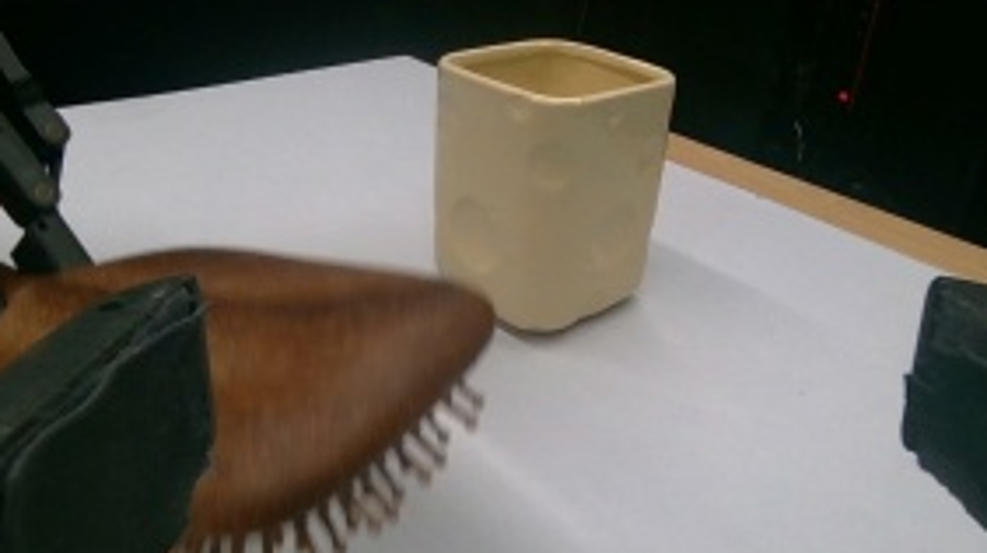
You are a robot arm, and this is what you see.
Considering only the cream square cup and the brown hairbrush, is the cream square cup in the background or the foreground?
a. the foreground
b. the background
b.
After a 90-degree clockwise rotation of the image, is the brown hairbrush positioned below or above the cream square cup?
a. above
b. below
a.
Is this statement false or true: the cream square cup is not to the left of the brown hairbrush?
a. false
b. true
b.
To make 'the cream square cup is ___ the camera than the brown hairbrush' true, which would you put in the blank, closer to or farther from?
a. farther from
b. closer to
a.
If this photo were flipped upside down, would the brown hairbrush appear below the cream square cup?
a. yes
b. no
b.
